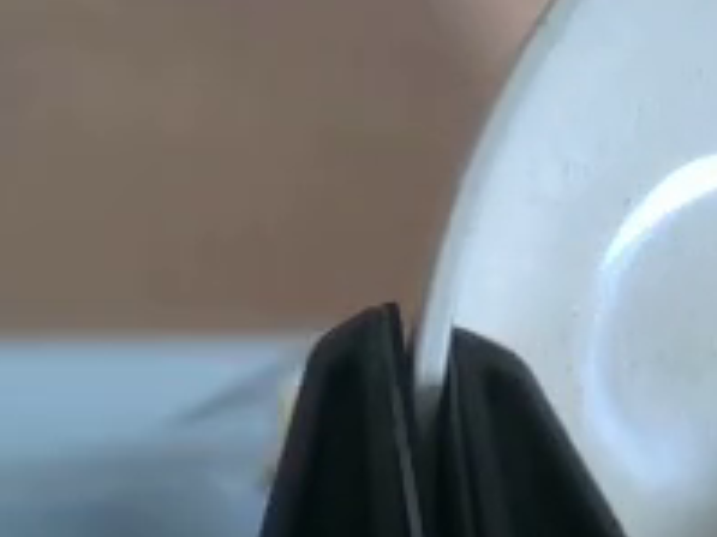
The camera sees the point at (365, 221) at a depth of 8 in.
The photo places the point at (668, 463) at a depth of 6 in.
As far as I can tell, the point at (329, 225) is 8 in from the camera.
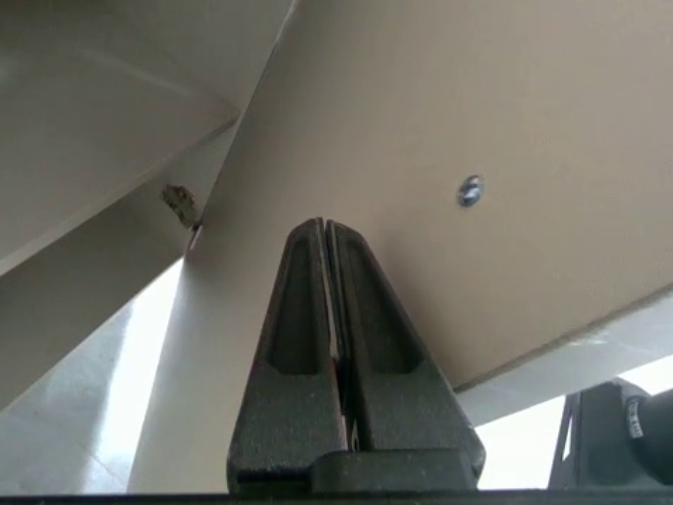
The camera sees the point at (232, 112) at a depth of 19 in.
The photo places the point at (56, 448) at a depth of 22 in.
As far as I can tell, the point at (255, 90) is 18 in from the camera.
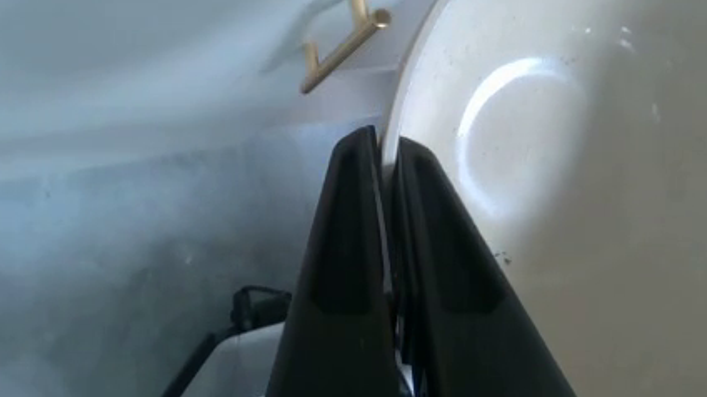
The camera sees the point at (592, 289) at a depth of 6 in.
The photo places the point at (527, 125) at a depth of 6 in.
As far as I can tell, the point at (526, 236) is 6 in from the camera.
